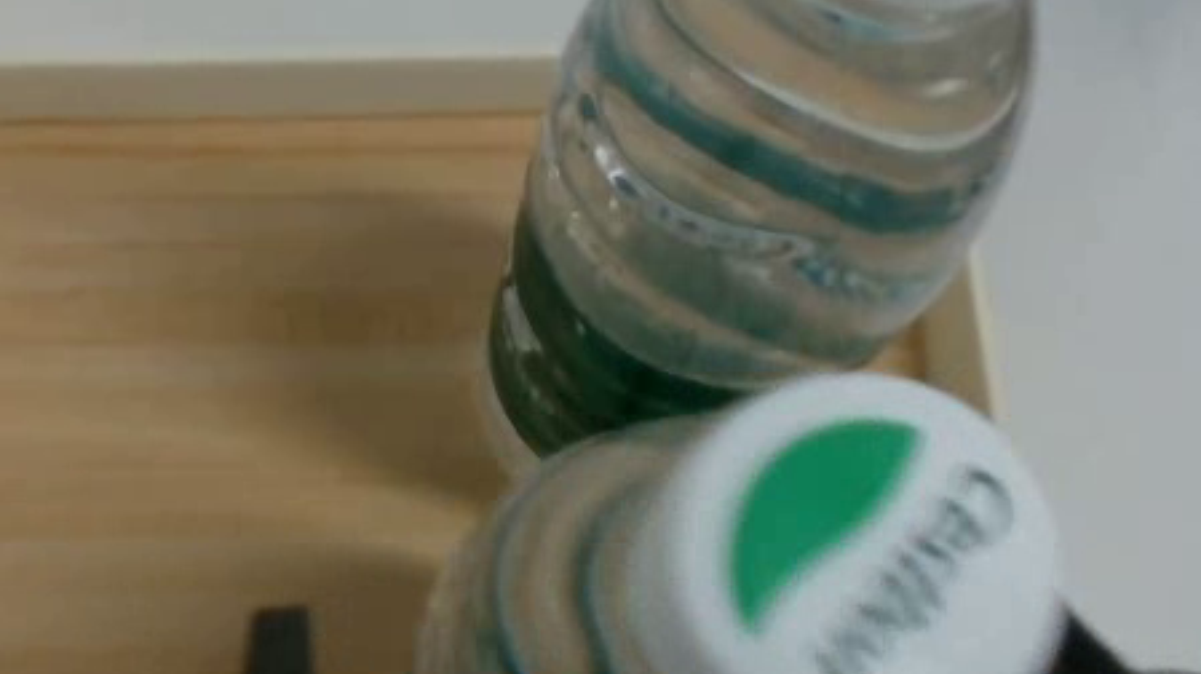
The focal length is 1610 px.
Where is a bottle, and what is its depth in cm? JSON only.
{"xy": [782, 124], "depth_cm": 18.2}
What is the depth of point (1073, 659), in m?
0.160
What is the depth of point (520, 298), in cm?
25.5
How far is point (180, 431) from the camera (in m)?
0.324
